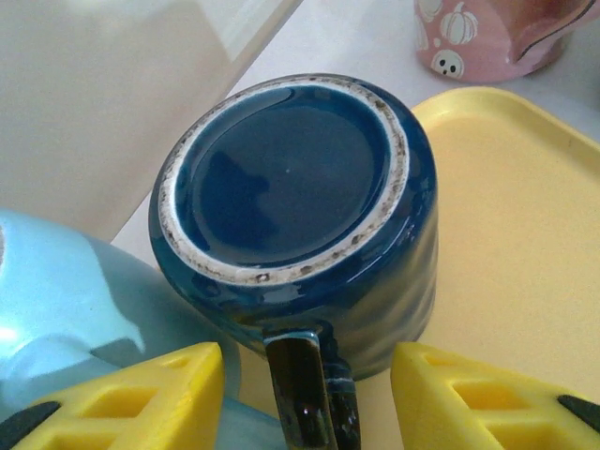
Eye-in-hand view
The flat yellow plastic tray at pixel (526, 235) or the light blue mug at pixel (66, 291), farther from camera?
Answer: the flat yellow plastic tray
What's the camera depth reading for the spot at pixel (444, 388)?
Answer: 2.6 in
Range to the dark blue glazed ceramic mug at pixel (291, 187)?
Answer: 4.0 in
Measure the straight-line distance from the spot at pixel (444, 388) to the dark blue glazed ceramic mug at pixel (291, 187).
Answer: 2.4 in
How far away does the spot at pixel (265, 114) sit from the point where this was shot?
Answer: 4.5 in
please estimate depth for the spot at pixel (502, 99)
Answer: 7.5 in
Which sits further from the lens, the spot at pixel (489, 431) or the spot at pixel (324, 116)?
Answer: the spot at pixel (324, 116)
Camera-to-spot at pixel (441, 194) range?
Answer: 7.1 in
